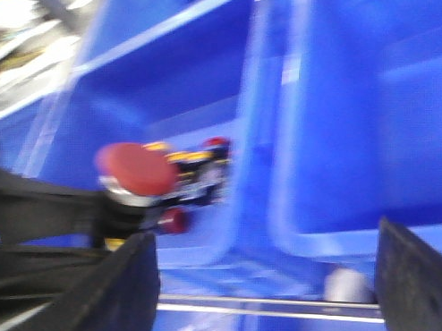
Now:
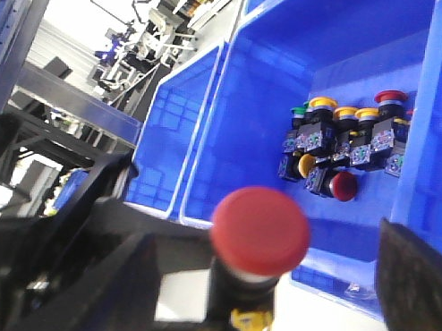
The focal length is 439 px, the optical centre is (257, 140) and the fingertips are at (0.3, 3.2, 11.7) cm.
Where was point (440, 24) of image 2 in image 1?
[254, 75]
